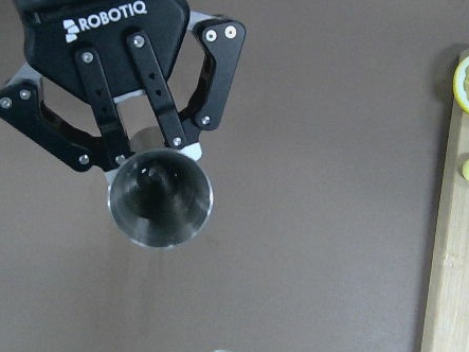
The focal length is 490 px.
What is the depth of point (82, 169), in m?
0.250
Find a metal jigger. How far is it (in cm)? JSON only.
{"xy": [160, 193], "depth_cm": 24.9}
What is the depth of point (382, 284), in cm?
43.6
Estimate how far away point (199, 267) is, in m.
0.424
